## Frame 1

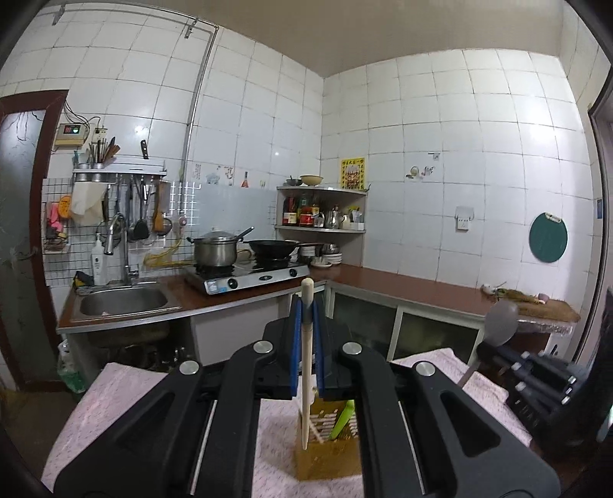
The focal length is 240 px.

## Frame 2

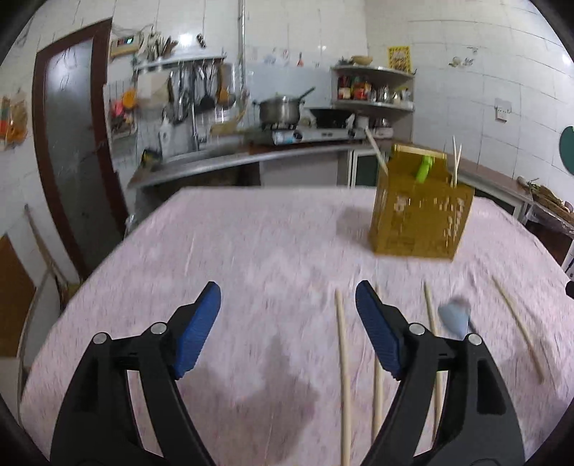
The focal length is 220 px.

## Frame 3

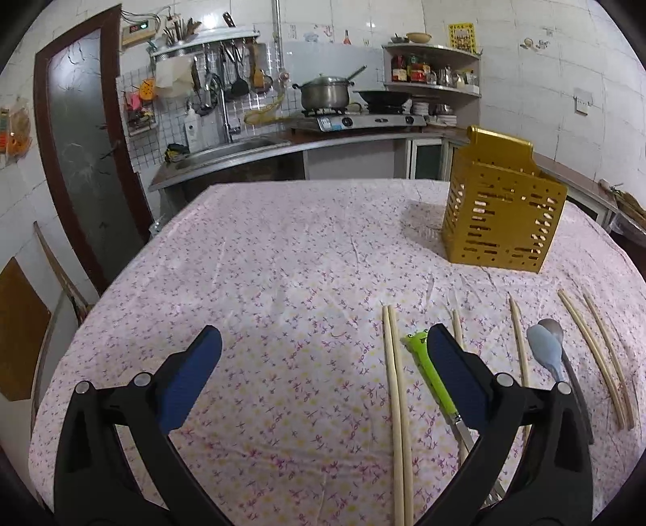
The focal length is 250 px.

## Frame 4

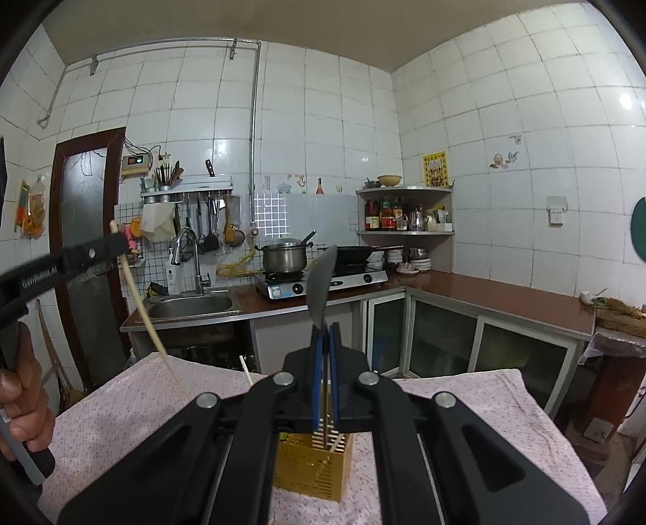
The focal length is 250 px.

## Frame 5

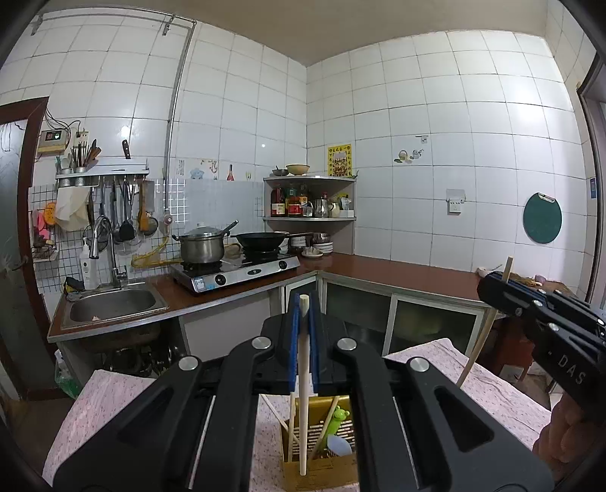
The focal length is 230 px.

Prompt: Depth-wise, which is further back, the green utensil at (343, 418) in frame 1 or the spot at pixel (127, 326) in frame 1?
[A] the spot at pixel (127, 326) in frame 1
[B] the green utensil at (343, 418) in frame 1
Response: [A]

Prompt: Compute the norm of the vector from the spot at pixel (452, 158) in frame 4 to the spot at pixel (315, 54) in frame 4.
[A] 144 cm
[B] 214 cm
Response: [A]

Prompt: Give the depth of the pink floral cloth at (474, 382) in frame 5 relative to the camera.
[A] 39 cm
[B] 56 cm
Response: [A]

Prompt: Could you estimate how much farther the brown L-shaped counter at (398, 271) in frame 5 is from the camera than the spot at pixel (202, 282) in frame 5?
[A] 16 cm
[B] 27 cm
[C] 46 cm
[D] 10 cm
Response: [C]

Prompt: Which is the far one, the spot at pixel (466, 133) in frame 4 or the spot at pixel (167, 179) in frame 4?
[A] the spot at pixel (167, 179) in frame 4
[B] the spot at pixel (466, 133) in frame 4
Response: [B]

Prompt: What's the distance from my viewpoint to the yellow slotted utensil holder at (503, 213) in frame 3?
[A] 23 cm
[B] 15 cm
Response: [A]

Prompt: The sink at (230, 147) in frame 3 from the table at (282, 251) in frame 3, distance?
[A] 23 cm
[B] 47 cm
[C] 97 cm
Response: [C]

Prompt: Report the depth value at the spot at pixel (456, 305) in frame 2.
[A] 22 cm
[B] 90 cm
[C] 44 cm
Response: [A]

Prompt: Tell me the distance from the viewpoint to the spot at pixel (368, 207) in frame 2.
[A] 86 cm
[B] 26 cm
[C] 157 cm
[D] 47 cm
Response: [D]

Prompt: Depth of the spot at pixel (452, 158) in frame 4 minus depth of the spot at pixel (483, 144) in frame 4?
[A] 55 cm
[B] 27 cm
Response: [B]

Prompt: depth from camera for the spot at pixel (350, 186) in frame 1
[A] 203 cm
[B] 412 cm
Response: [A]

